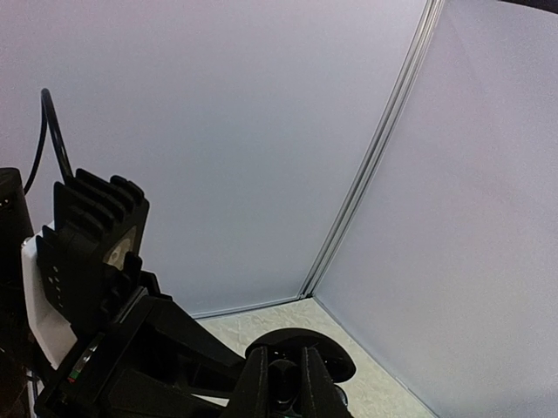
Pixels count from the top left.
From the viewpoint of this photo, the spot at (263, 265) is 27.8 in away.
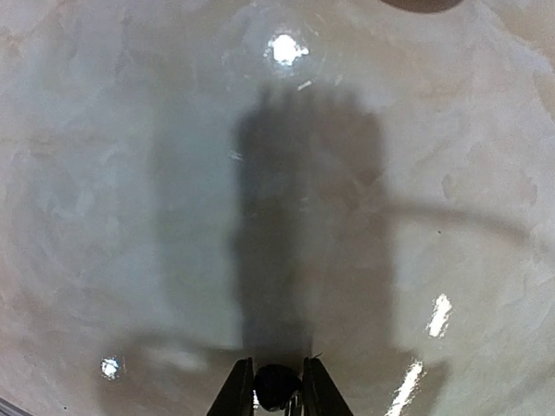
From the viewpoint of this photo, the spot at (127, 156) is 3.1 in away.
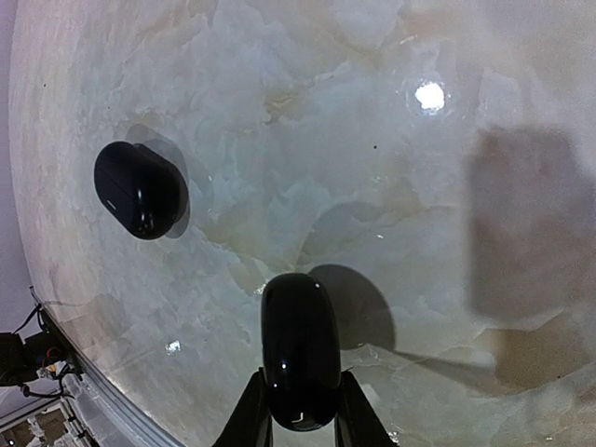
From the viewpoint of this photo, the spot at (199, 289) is 6.0 in away.
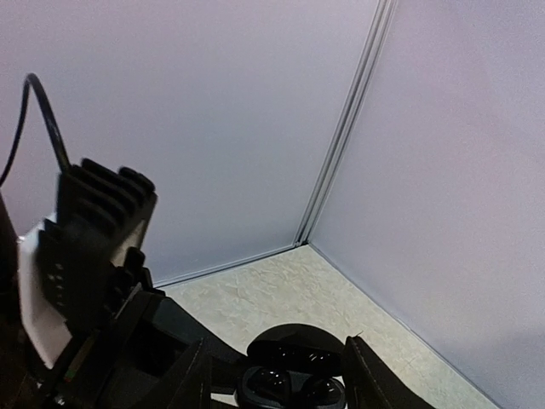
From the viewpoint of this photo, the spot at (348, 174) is 28.9 in away.
